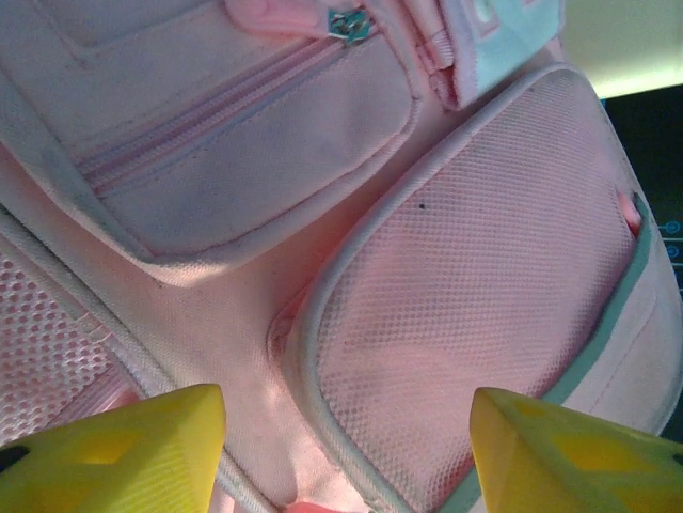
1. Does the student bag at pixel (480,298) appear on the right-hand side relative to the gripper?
yes
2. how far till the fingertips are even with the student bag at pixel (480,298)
5.5 cm
